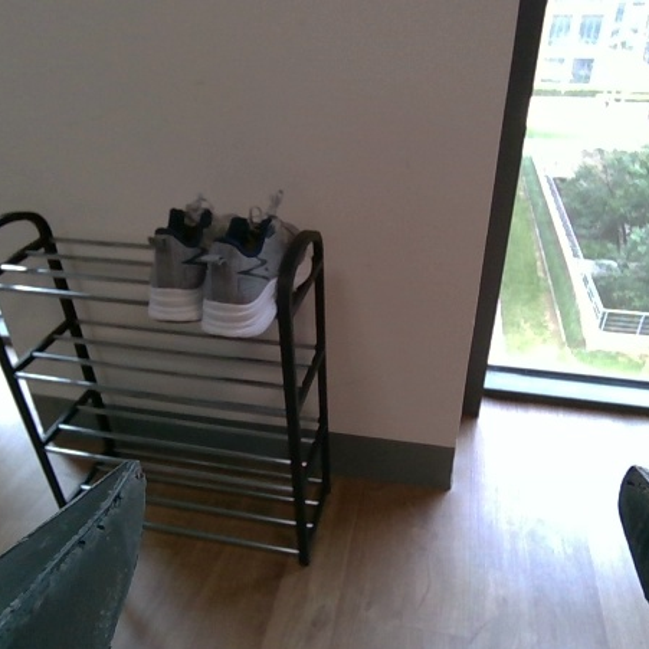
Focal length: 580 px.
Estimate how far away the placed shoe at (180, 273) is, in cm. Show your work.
Physical size ≈ 13.3 cm
Opposite edges: (180, 321), (182, 210)
Apparent size = √((182 - 180)² + (321 - 210)²) = 111 px
Distance = focal length · physical size / apparent size = 580 · 13.3 / 111 = 69.5 cm
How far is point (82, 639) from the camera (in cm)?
8.0
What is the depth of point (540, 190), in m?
1.126
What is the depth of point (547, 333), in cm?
129.7
